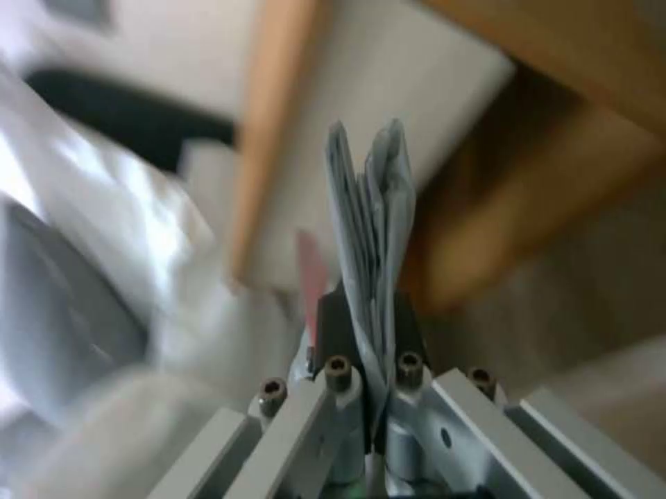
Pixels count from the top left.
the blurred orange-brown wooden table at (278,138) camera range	30.3 centimeters.
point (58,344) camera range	51.0 centimeters.
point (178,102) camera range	67.3 centimeters.
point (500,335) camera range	52.6 centimeters.
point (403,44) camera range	25.1 centimeters.
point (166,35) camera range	58.3 centimeters.
